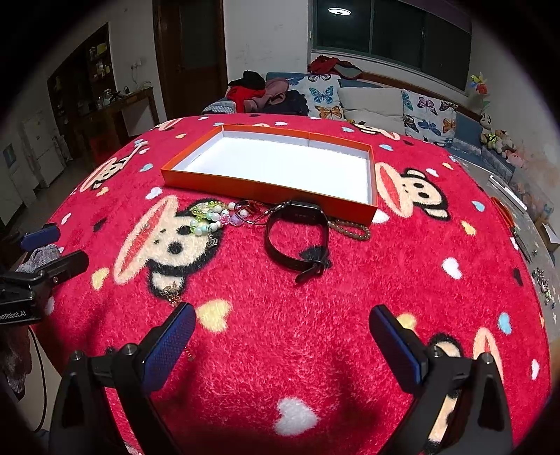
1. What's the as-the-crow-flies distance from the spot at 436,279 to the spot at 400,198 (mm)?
143 mm
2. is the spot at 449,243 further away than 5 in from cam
yes
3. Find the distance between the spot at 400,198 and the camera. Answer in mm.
282 mm
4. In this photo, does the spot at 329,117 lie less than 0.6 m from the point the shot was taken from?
no
